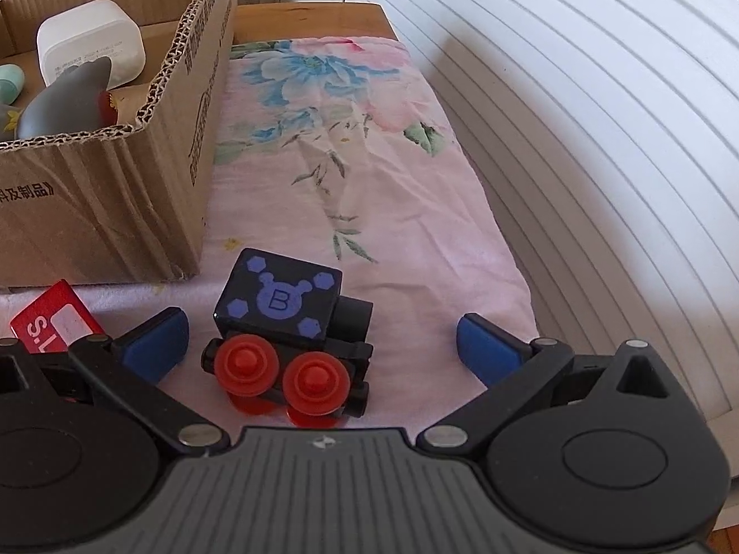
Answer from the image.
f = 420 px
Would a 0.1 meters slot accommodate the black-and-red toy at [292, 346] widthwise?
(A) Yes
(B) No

(A)

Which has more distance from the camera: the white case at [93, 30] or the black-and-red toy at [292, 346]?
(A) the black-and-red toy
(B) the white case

(B)

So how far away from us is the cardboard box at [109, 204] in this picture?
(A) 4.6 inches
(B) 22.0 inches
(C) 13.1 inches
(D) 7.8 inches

(A)

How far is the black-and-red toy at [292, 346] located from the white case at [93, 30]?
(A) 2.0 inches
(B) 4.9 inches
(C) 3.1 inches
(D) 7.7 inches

(D)

